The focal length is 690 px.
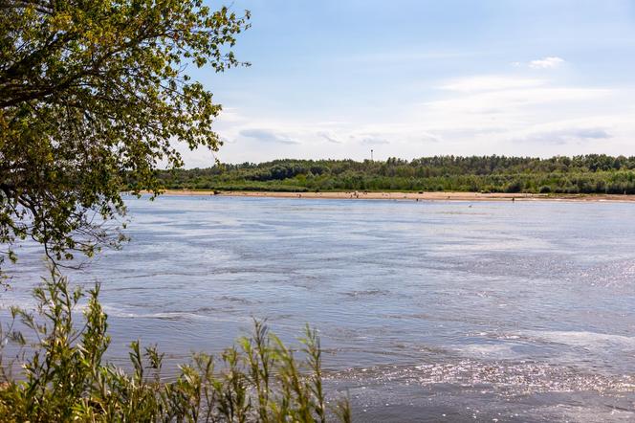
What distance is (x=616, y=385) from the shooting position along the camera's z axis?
39.5 feet

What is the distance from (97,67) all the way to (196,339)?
7401 mm

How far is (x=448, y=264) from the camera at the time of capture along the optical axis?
2773 cm

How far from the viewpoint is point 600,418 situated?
1045 centimetres

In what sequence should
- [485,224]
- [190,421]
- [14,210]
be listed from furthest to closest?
[485,224] > [14,210] > [190,421]

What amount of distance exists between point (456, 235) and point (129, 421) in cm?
3754

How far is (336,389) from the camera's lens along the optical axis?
11625 millimetres

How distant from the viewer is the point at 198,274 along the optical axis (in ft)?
80.3

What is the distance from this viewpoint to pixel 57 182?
9656 millimetres

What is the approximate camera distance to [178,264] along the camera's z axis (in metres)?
26.9

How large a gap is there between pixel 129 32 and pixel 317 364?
20.0ft

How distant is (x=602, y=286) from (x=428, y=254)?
10259 mm

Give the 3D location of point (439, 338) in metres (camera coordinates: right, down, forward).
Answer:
(2.72, 2.83, 15.40)

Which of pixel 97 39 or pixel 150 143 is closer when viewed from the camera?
pixel 97 39

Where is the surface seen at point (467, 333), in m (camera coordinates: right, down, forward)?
(3.44, 2.81, 15.88)

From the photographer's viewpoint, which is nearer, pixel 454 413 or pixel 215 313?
pixel 454 413

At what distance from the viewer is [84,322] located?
15.9 metres

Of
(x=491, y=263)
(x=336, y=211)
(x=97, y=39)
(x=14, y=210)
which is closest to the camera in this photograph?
(x=97, y=39)

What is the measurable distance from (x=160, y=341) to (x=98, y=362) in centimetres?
948

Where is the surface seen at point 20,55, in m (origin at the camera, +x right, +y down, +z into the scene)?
(-3.83, -2.01, 8.91)

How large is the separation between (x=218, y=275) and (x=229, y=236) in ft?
51.7

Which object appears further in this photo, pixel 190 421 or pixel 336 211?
pixel 336 211

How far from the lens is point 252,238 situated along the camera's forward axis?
1526 inches
